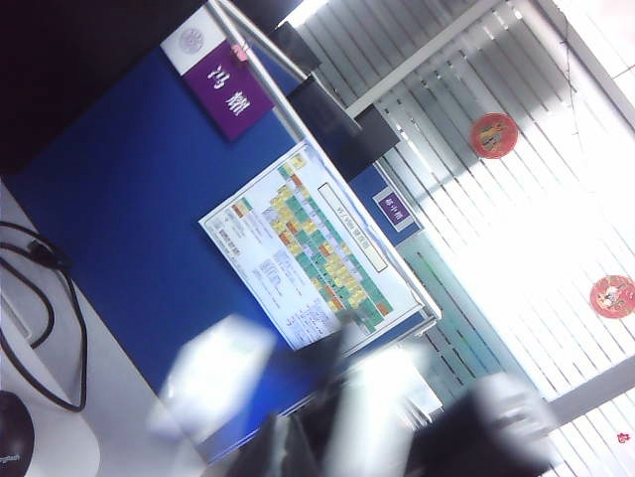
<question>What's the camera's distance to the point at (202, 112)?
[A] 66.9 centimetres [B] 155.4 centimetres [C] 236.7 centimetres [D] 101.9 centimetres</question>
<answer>A</answer>
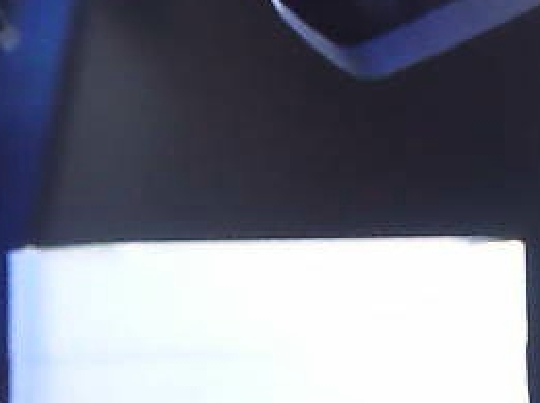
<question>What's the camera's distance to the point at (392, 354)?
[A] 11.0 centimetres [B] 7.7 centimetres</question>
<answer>B</answer>
